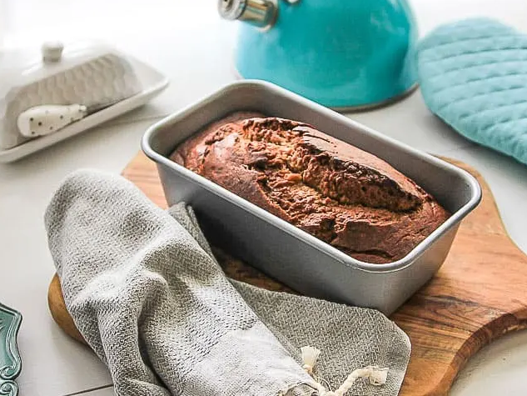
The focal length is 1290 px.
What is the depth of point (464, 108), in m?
1.122
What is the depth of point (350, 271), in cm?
89.2
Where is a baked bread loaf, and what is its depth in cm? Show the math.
Position in the image: (315, 184)
Edge pixels: (192, 137), (430, 232)
Size in pixels = √((430 − 192)² + (232 − 137)²) = 256 px
True size ≈ 18.9 cm
Depth = focal length × true size ÷ size in pixels = 1290 × 18.9 ÷ 256 = 95.2 cm
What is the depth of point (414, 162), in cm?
98.0
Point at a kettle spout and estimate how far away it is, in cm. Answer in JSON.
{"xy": [246, 1], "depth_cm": 111.9}
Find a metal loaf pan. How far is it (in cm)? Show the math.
Position in the image: (287, 238)
Edge pixels: (142, 138), (444, 256)
Size in pixels = √((444 − 142)² + (256 − 138)²) = 324 px
True size ≈ 23.9 cm
Depth = focal length × true size ÷ size in pixels = 1290 × 23.9 ÷ 324 = 95.2 cm
